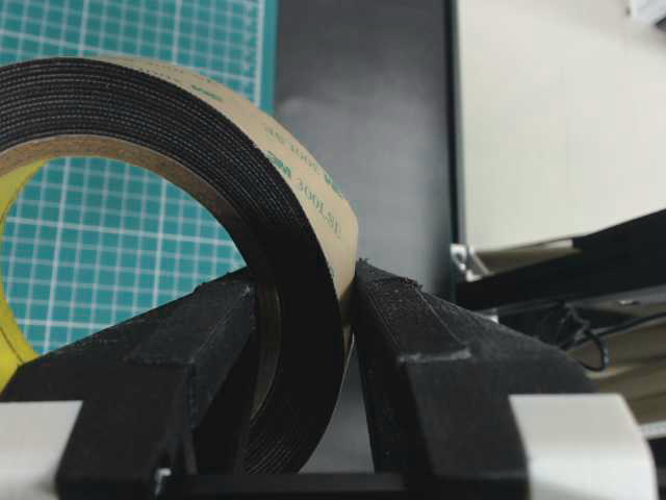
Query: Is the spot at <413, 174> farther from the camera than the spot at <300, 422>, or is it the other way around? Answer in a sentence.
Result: When the spot at <413, 174> and the spot at <300, 422> are compared by camera distance, the farther is the spot at <413, 174>.
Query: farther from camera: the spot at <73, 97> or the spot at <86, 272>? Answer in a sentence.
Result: Of the spot at <73, 97> and the spot at <86, 272>, the one sitting further away is the spot at <86, 272>.
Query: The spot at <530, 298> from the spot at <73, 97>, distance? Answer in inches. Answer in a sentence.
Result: Measured point to point, the spot at <530, 298> and the spot at <73, 97> are 9.6 inches apart.
